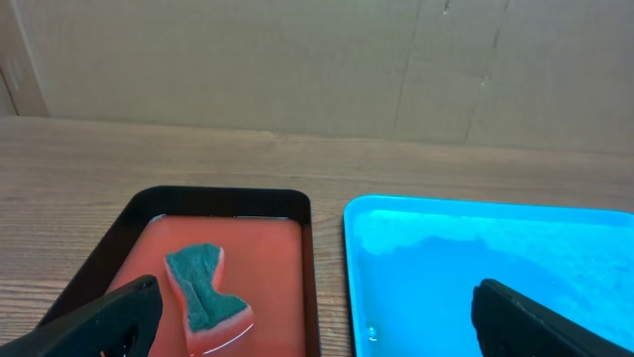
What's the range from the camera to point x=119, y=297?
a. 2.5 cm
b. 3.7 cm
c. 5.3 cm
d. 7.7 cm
d.
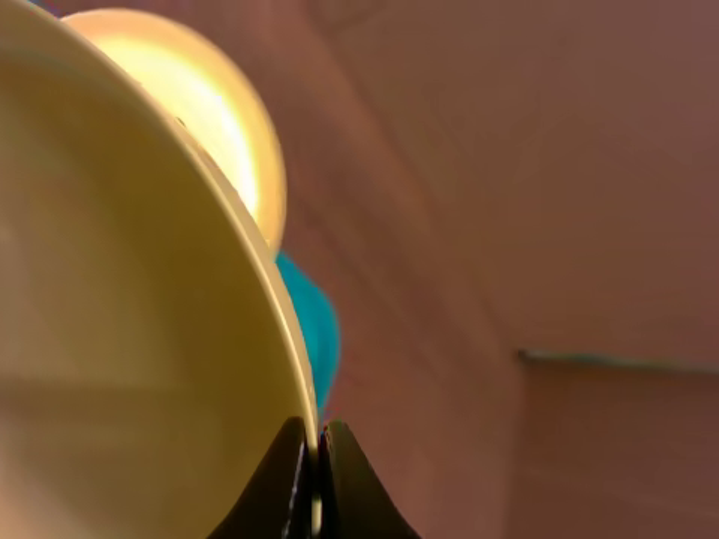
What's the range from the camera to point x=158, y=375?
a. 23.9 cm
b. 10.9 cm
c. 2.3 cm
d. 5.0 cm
b.
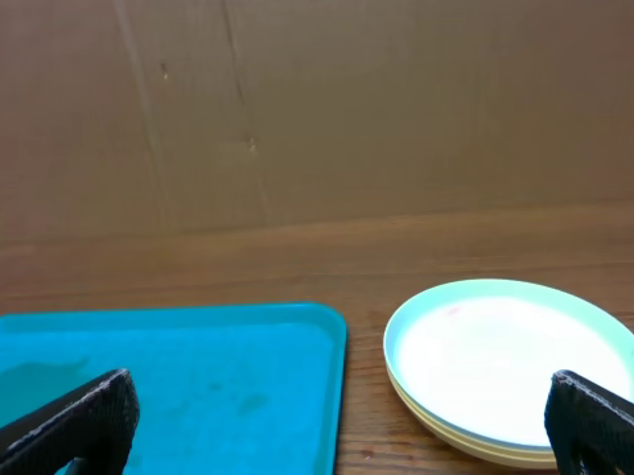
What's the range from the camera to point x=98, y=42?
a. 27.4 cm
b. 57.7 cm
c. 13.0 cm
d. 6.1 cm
b.
